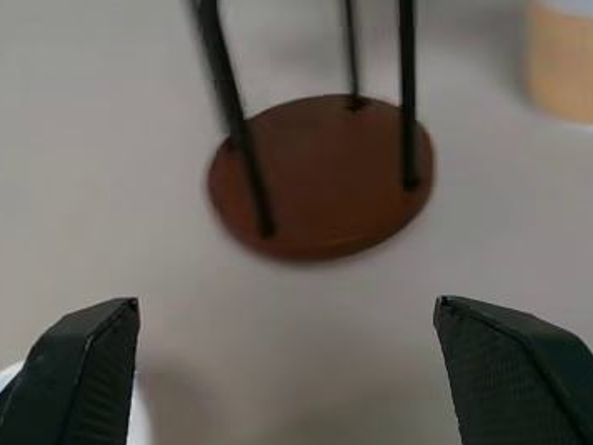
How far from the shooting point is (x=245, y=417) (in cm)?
26.6

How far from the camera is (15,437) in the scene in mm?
62

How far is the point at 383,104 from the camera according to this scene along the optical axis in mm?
364

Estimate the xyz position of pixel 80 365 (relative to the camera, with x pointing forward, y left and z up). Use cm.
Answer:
(7.1, 2.4, -1.6)

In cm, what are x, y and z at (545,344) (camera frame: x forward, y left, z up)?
(7.9, -2.9, -1.4)

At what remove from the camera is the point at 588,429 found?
0.221 ft

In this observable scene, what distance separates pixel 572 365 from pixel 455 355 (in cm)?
2.7

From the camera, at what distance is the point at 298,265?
1.032 ft

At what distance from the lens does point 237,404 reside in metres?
0.271

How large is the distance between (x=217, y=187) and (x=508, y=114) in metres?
0.154

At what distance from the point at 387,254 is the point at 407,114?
65 mm

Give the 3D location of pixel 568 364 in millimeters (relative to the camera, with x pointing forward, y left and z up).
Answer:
(76, -30, -16)

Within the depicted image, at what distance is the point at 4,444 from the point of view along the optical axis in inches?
2.40

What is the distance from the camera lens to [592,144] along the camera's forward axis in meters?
0.334

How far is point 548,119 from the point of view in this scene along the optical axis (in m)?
0.348
